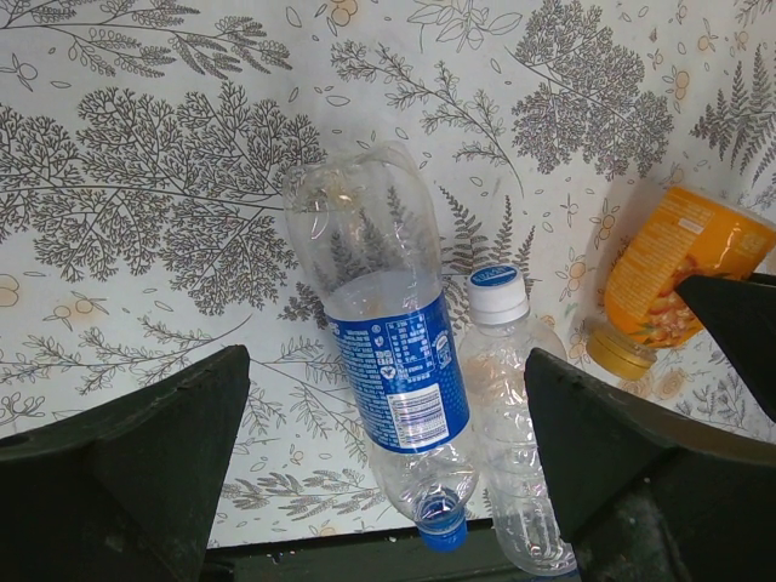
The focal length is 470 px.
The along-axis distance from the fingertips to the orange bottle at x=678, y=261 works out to ten centimetres.
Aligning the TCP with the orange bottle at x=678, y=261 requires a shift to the right.
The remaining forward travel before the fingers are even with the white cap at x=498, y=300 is seven centimetres.
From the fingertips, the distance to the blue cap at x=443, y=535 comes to eighteen centimetres.
